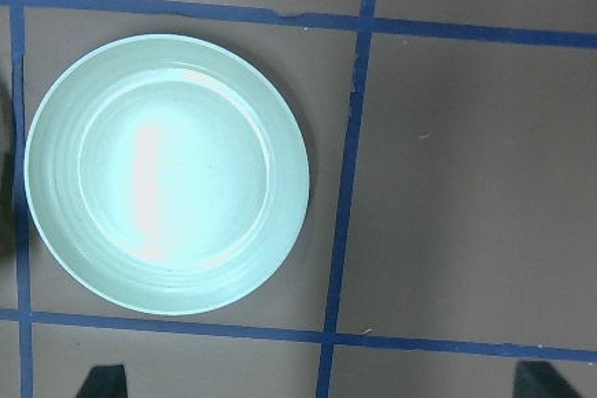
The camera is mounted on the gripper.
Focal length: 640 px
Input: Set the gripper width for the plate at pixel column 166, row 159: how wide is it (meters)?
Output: 0.196
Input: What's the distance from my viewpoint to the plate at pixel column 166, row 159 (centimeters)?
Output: 45.7
